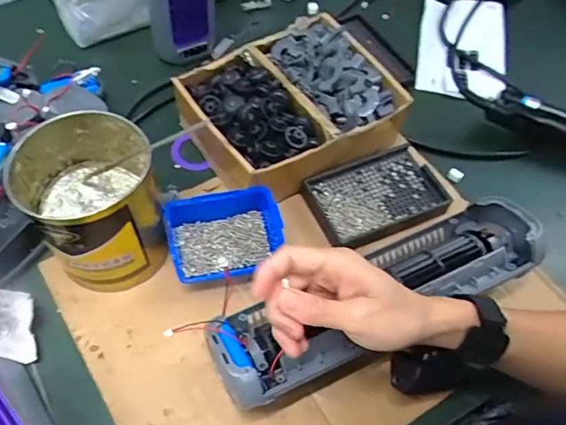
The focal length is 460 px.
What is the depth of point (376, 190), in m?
0.499
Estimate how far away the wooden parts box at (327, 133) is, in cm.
52.9
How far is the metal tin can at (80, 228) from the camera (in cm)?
44.2
